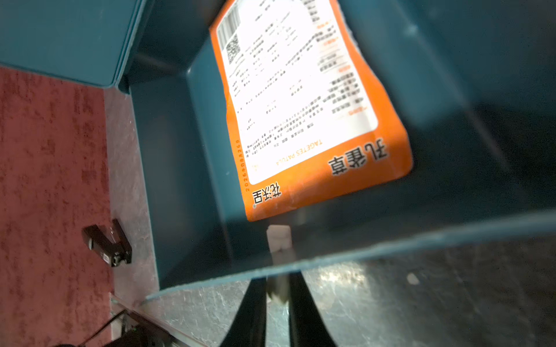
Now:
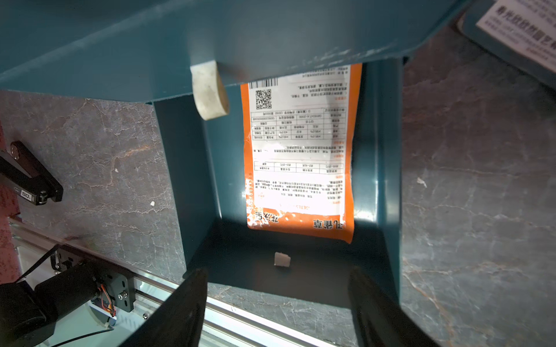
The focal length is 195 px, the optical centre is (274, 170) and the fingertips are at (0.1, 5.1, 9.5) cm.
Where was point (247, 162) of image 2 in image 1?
[232, 130]
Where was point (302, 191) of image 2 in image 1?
[299, 125]
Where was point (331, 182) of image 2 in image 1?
[334, 81]
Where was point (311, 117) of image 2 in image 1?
[281, 24]
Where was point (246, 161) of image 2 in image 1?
[230, 130]
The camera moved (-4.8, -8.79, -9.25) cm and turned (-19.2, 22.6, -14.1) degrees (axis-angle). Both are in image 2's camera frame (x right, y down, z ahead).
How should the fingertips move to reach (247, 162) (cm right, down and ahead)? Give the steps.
Match in image 1: (232, 130)
Lens distortion: small
With the camera's turn undone = (232, 130) rotated by (19.2, -22.6, 14.1) degrees = (149, 12)
Parallax in y = 12 - 162 = -150 px
Pixels from centre = 12 - 170 = -158 px
Depth = (focal length * move down - pixels from centre * move ahead) / parallax = (195 * (-8.79) - (-158) * (-9.25)) / (-150) = (-1714.05 - 1461.5) / (-150) = -3175.55 / (-150) = 21.2 cm
Right of the camera = (x - centre x) * depth / focal length = (247 - 274) * 21.2 / 195 = -2.9 cm
Down from the camera = (y - centre y) * depth / focal length = (162 - 170) * 21.2 / 195 = -0.9 cm
Offset = (right, down, depth) - fingertips = (-2.9, -0.9, 21.2) - (0.1, 5.1, 9.5) = (-3.0, -6.0, 11.7) cm
Between the fingers? no
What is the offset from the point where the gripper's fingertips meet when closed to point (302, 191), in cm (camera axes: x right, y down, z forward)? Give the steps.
Match in image 1: (299, 125)
Lens distortion: small
With the camera's turn undone = (299, 125) rotated by (19.2, -22.6, 14.1) degrees = (240, 44)
Parallax in y = 44 - 191 = -147 px
Pixels from centre = 44 - 170 = -126 px
Depth = (focal length * move down - pixels from centre * move ahead) / parallax = (195 * (-8.79) - (-126) * (-9.25)) / (-147) = (-1714.05 - 1165.5) / (-147) = -2879.55 / (-147) = 19.6 cm
Right of the camera = (x - centre x) * depth / focal length = (302 - 274) * 19.6 / 195 = 2.8 cm
Down from the camera = (y - centre y) * depth / focal length = (191 - 170) * 19.6 / 195 = 2.1 cm
Offset = (right, down, depth) - fingertips = (2.8, 2.1, 19.6) - (0.1, 5.1, 9.5) = (2.7, -3.0, 10.1) cm
Between the fingers? no
